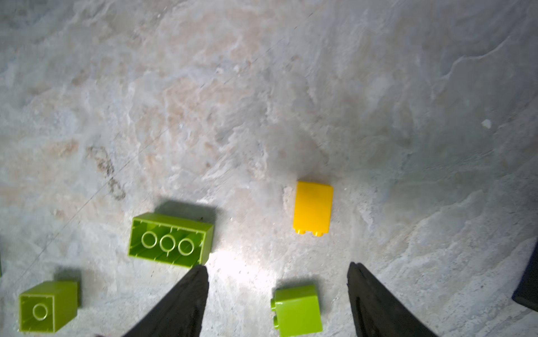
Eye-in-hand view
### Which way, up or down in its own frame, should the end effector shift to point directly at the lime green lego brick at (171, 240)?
Down.

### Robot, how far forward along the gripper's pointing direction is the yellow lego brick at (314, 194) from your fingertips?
~3.0 in.

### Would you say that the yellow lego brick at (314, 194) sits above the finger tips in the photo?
Yes.

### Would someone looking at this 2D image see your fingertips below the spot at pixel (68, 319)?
No.

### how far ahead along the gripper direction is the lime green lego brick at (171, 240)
~2.2 in.

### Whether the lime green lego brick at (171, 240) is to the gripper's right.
No.

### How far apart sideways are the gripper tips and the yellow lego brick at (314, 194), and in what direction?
Right 1.4 in.

